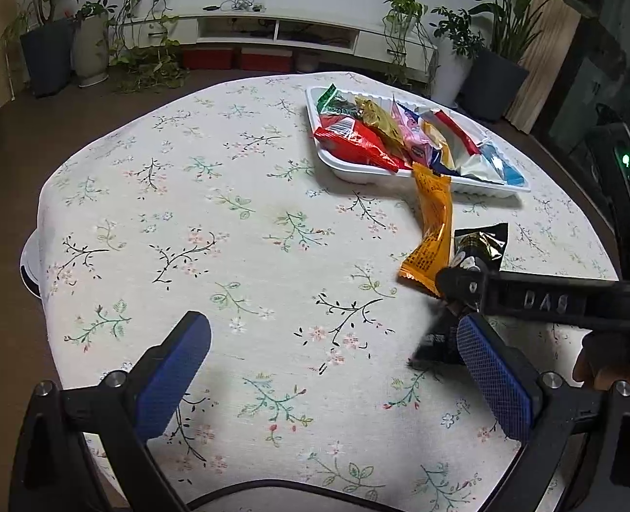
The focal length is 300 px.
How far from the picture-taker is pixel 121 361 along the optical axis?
5.60 inches

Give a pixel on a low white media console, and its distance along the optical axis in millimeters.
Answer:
[264, 31], 1511 millimeters

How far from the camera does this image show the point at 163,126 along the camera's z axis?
296 millimetres

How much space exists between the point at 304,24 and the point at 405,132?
1.819m

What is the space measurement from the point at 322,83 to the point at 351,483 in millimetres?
525

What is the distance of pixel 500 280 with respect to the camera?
0.150m

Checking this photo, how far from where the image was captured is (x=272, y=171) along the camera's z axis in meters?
0.271

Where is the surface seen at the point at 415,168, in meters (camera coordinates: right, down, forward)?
(0.091, -0.078, 0.253)

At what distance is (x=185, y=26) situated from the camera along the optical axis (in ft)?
4.129

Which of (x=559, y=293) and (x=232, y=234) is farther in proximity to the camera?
(x=232, y=234)

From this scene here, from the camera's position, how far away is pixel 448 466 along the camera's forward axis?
0.131 m

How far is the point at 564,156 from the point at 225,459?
9.187ft

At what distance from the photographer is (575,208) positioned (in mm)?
358

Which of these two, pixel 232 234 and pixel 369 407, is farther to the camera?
pixel 232 234

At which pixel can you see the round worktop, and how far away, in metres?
[226, 220], 0.224 metres

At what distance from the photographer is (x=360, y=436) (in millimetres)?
142

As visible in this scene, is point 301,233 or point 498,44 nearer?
point 301,233

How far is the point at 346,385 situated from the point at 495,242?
159mm

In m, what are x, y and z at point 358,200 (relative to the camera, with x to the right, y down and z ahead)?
(0.039, -0.049, 0.265)
